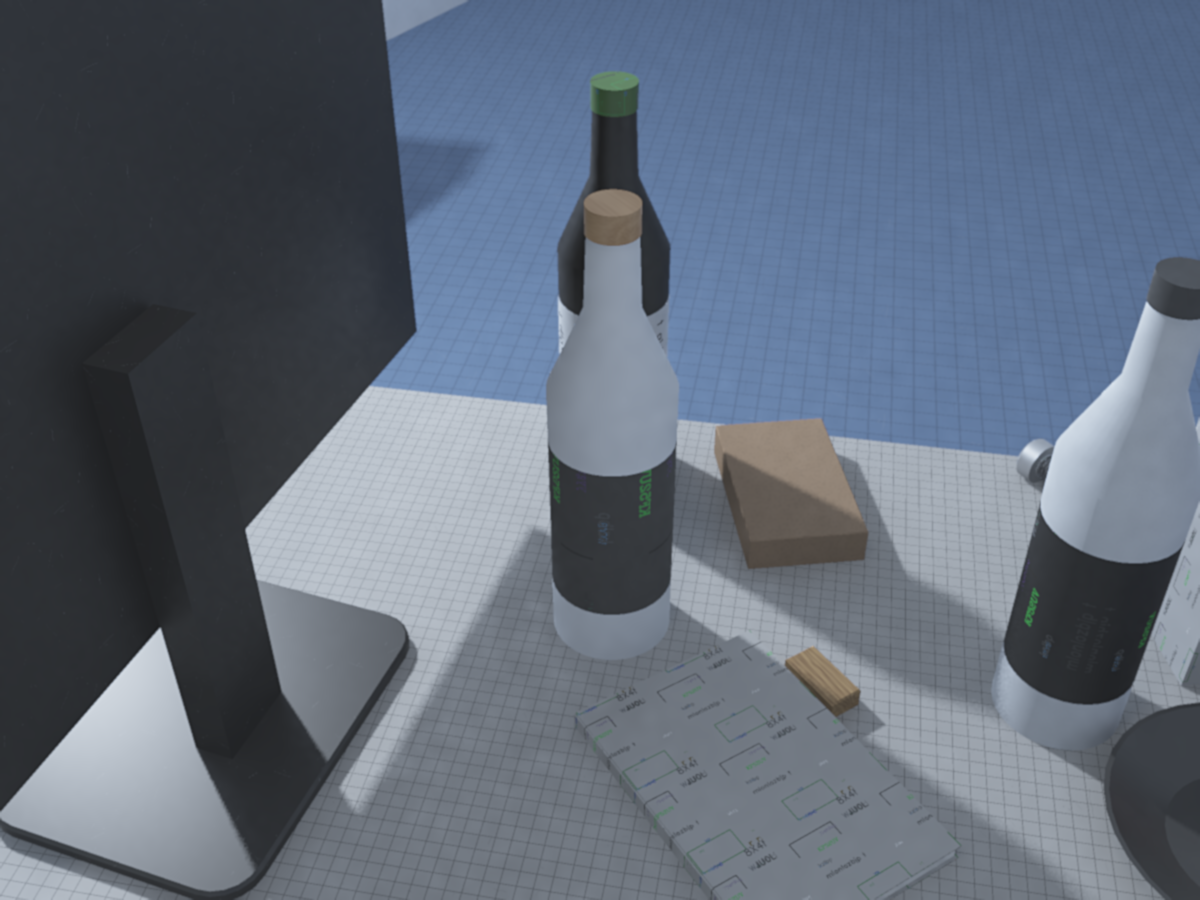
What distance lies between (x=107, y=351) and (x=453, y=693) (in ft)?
1.031

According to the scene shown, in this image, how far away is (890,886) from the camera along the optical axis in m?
0.688

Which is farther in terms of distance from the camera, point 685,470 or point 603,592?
point 685,470

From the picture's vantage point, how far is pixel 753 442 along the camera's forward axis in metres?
0.966

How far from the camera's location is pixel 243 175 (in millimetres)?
693

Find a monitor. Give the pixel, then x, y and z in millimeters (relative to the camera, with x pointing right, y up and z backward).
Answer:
(123, 427), at (-224, 11, -615)

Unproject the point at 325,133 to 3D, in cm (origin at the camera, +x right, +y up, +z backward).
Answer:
(-16.0, 18.4, -76.3)

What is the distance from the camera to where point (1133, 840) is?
701 mm

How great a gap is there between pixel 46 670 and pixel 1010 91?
3.321 meters

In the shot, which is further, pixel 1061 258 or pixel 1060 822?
pixel 1061 258

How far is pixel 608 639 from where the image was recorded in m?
0.820

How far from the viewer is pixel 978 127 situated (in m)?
3.288

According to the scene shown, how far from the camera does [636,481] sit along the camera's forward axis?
0.745 meters

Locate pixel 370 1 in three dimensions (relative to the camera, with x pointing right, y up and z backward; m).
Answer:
(-0.137, 0.267, -0.781)

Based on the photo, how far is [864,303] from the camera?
262.5cm

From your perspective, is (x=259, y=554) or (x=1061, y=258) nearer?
(x=259, y=554)

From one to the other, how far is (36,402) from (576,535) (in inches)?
12.41

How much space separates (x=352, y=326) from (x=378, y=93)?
0.481 feet

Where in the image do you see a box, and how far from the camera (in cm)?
(788, 494), 91.9 cm
